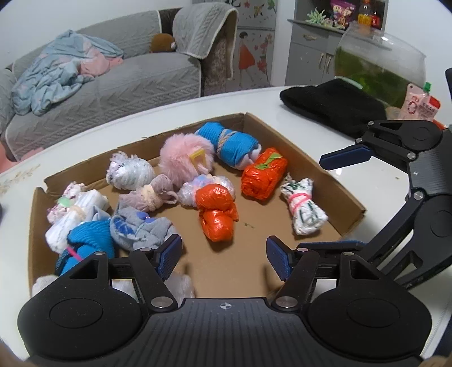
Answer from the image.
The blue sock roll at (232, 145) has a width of 4.0 centimetres.
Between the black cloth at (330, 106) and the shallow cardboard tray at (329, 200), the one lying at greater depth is the black cloth.
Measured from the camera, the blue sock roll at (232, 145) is 25.5 centimetres away.
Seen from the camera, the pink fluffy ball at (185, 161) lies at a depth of 22.1 centimetres.
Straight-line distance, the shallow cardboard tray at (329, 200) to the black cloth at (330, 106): 25.6 centimetres.
